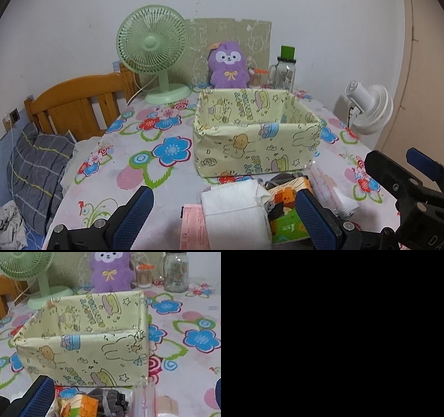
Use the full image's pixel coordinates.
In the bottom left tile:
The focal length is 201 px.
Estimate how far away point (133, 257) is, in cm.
70.8
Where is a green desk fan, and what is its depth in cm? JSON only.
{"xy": [23, 255], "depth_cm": 47.6}
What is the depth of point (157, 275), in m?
0.680
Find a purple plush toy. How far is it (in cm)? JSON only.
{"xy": [110, 268], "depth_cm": 60.4}
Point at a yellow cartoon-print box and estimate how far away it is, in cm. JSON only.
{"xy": [87, 355], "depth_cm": 26.0}
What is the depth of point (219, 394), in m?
0.103
